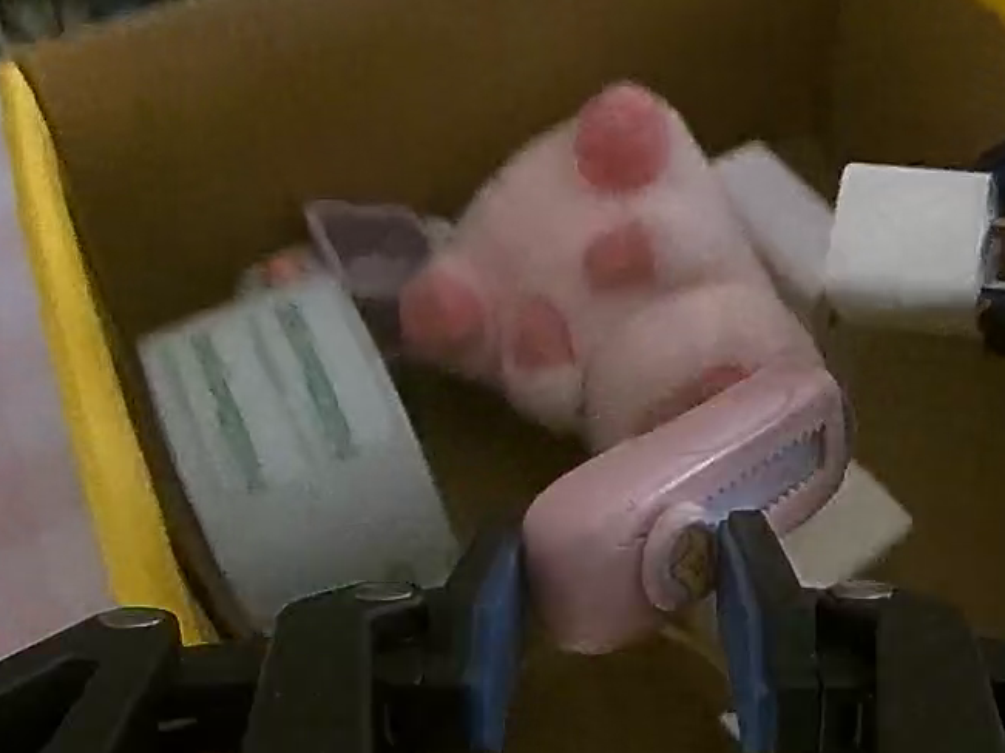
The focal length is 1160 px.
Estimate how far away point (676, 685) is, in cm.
24.4
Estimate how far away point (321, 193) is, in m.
0.29
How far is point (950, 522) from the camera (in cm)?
28.4
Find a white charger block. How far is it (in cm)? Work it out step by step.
Pixel: (906, 260)
Endpoints: (832, 237), (987, 256)
Size in the image = sqrt((987 - 832)**2 + (256 - 237)**2) = 156 px
Physical size ~ 2.8 cm
Distance = focal length * physical size / size in the image = 1160 * 2.8 / 156 = 20.8 cm
